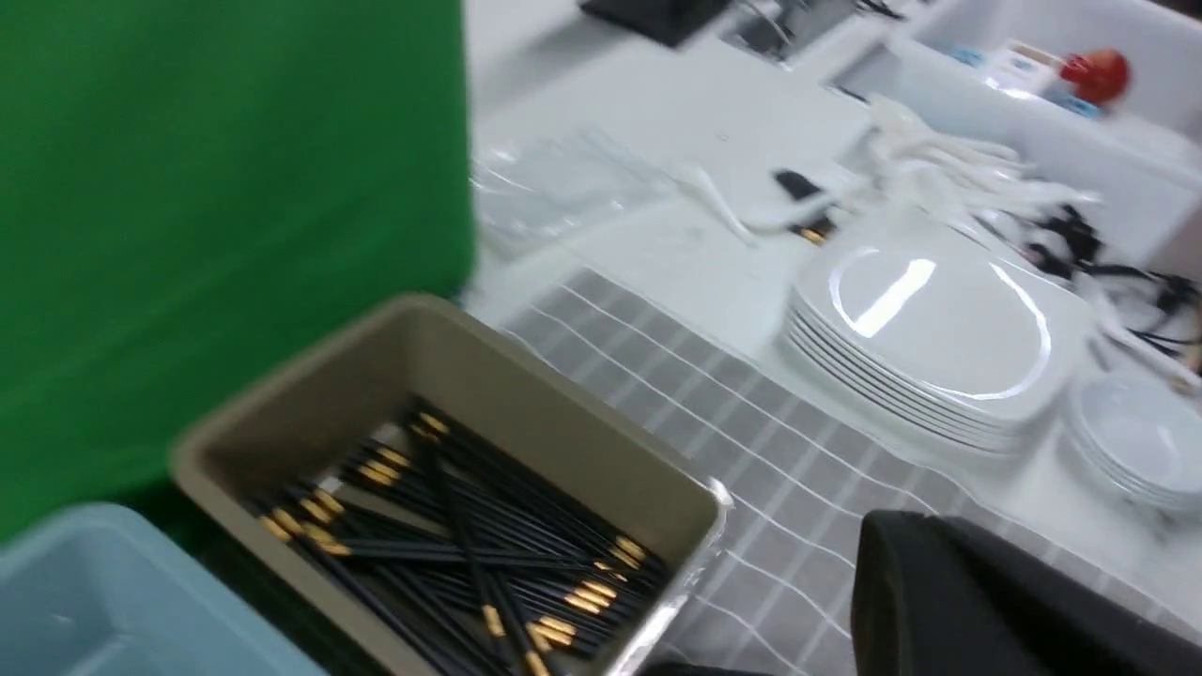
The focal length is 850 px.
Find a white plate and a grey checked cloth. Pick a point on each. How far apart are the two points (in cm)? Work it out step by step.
White plate: at (958, 320), depth ~ 75.6 cm
Grey checked cloth: at (808, 472), depth ~ 69.3 cm
Offset across the image ~ 19.4 cm
Depth offset = 75.6 - 69.3 = 6.3 cm
Straight-line distance = sqrt(offset across the image**2 + depth offset**2) = sqrt(19.4**2 + 6.3**2) = 20.4 cm
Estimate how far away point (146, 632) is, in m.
0.51
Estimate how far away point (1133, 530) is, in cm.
69.0
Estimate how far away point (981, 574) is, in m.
0.10
